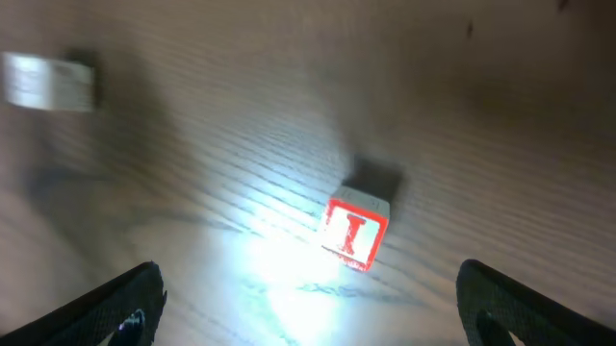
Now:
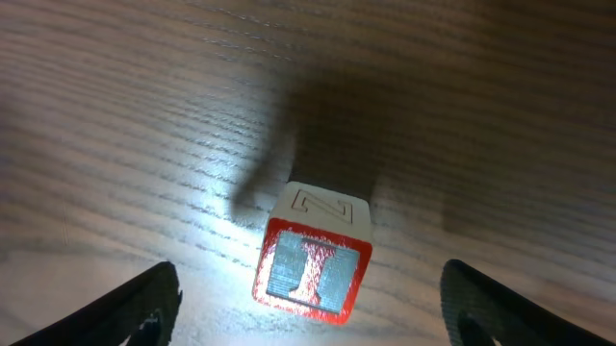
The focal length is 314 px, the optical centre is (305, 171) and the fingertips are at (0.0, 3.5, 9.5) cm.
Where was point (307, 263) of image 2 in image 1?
[349, 229]
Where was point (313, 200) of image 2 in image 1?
[355, 195]
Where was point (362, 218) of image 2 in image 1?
[384, 207]
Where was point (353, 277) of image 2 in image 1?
[375, 239]
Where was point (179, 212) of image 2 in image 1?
[265, 200]
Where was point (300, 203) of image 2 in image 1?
[347, 194]
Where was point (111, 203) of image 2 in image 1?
[222, 190]
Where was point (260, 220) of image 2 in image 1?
[320, 210]
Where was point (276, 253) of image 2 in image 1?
[332, 221]
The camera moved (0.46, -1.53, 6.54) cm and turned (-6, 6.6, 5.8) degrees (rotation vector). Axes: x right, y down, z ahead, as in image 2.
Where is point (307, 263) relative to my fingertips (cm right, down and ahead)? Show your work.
Match in image 1: (349, 229)
Lens distortion: small
Corrected for the turn = (349, 229) rotated by (6, -6.6, -5.8) degrees = (316, 192)
Disparity in y = 192 - 263 = -71 px
Pixels from centre = 192 - 171 = 21 px
Depth = (focal length × move down - pixels from centre × move ahead) / disparity = (314 × (-1.53) - 21 × 6.54) / (-71) = (-480.42 - 137.34) / (-71) = -617.76 / (-71) = 8.7 cm
Right of the camera = (x - centre x) × depth / focal length = (307 - 305) × 8.7 / 314 = 0.1 cm
Down from the camera = (y - centre y) × depth / focal length = (263 - 171) × 8.7 / 314 = 2.5 cm
From the fingertips = (right, down, depth) - fingertips = (0.1, 2.5, 8.7) - (0.0, 3.5, 9.5) = (0.1, -1.0, -0.8) cm
If I closed now, would that point be between the fingertips? maybe
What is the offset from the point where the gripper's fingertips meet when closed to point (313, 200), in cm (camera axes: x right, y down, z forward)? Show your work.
Match in image 1: (355, 195)
Lens distortion: small
Corrected for the turn = (355, 195) rotated by (6, -6.6, -5.8) degrees = (319, 159)
Disparity in y = 159 - 200 = -41 px
Pixels from centre = 159 - 171 = -12 px
Depth = (focal length × move down - pixels from centre × move ahead) / disparity = (314 × (-1.53) - (-12) × 6.54) / (-41) = (-480.42 - (-78.48)) / (-41) = -401.94 / (-41) = 9.8 cm
Right of the camera = (x - centre x) × depth / focal length = (313 - 305) × 9.8 / 314 = 0.2 cm
Down from the camera = (y - centre y) × depth / focal length = (200 - 171) × 9.8 / 314 = 0.9 cm
From the fingertips = (right, down, depth) - fingertips = (0.2, 0.9, 9.8) - (0.0, 3.5, 9.5) = (0.2, -2.6, 0.3) cm
If I closed now, would that point be between the fingertips? no
